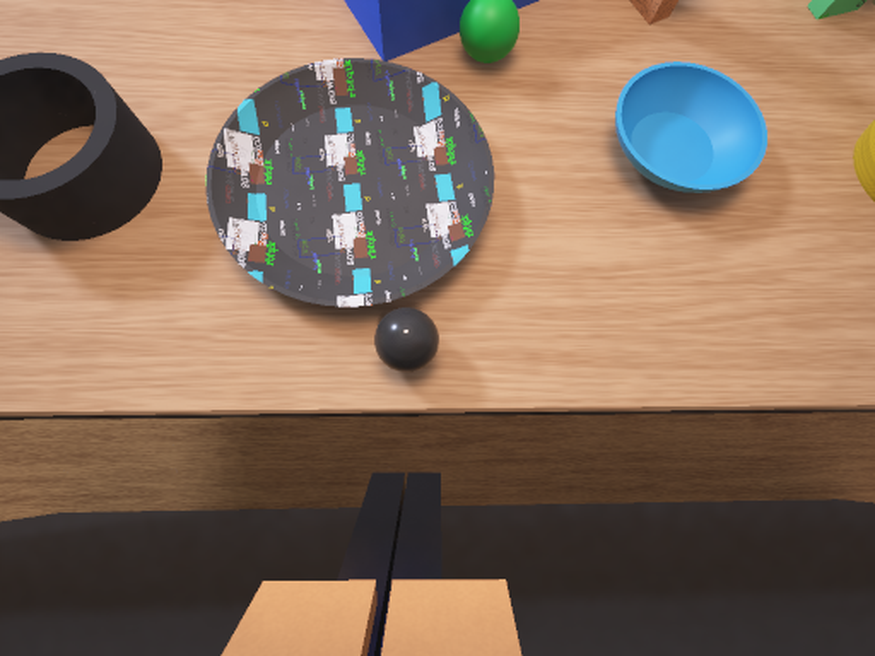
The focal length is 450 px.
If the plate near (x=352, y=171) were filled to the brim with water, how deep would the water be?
1.5 centimetres
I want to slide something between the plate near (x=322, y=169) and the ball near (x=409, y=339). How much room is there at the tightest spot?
0.6 centimetres
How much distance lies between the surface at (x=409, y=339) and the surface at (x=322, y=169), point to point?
14.2 centimetres
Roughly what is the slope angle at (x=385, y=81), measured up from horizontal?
35°
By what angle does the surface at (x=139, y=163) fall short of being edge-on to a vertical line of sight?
0°
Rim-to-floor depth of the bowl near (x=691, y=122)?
2.4 centimetres
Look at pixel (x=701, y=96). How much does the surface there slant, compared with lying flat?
51°
